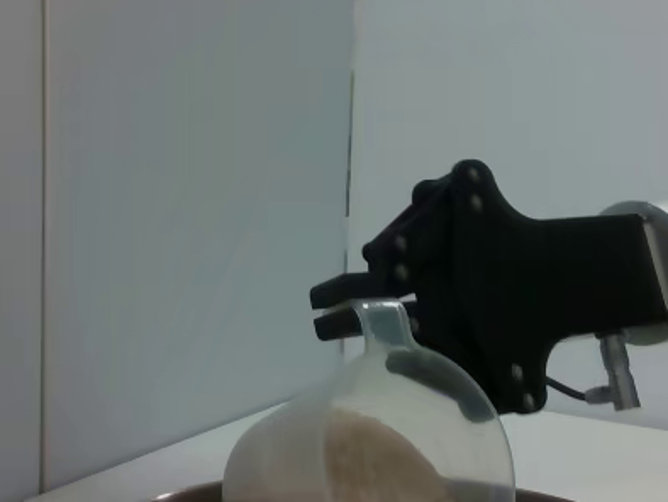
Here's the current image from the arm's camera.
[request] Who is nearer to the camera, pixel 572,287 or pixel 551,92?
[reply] I'd say pixel 572,287.
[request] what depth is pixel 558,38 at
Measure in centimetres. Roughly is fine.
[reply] Around 85 centimeters.
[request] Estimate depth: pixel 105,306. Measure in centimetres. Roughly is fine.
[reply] Roughly 66 centimeters.
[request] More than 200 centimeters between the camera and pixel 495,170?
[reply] No
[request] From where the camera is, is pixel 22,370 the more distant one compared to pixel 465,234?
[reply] Yes
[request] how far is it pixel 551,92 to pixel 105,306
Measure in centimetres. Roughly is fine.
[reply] Around 41 centimeters, point to point.
